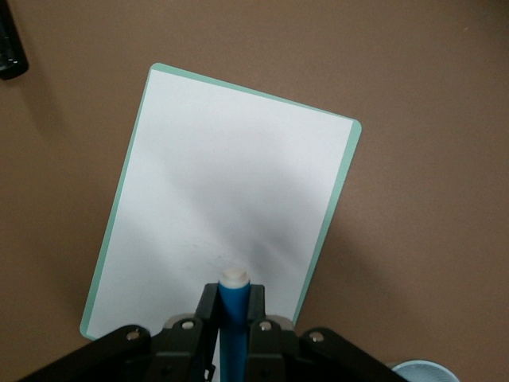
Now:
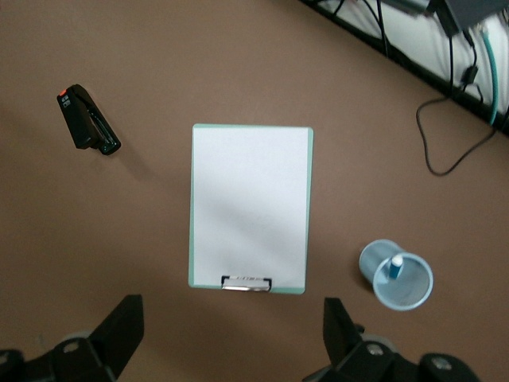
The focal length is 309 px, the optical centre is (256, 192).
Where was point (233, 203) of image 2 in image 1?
[184, 218]
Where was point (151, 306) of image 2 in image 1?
[11, 347]
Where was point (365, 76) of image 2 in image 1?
[492, 51]
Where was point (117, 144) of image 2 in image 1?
[20, 64]
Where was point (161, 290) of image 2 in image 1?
[33, 325]
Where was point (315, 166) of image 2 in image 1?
[346, 195]
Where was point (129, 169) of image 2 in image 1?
[32, 112]
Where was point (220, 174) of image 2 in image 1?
[176, 163]
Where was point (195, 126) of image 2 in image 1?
[154, 67]
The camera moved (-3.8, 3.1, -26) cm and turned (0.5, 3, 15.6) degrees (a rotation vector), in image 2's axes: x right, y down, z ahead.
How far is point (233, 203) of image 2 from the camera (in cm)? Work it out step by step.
Match in image 1: (184, 218)
Lens distortion: small
Without the rotation = (184, 218) rotated by (-0.5, -3, -15.6) degrees = (177, 242)
Disparity in x = 177 - 233 = -56 px
Pixels from centre = 177 - 256 = -79 px
Depth = (focal length * move right - pixels from centre * move ahead) / disparity = (309 * (-3.8) - (-79) * (-26)) / (-56) = (-1174.2 - 2054) / (-56) = -3228.2 / (-56) = 57.6 cm
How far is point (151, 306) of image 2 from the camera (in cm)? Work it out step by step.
Match in image 1: (11, 347)
Lens distortion: small
Without the rotation = (11, 347) rotated by (-0.5, -3, -15.6) degrees = (37, 422)
Disparity in y = 422 - 306 = 116 px
Pixels from centre = 422 - 192 = 230 px
Depth = (focal length * move down - pixels from centre * move ahead) / disparity = (309 * 3.1 - 230 * (-26)) / 116 = (957.9 - (-5980)) / 116 = 6937.9 / 116 = 59.8 cm
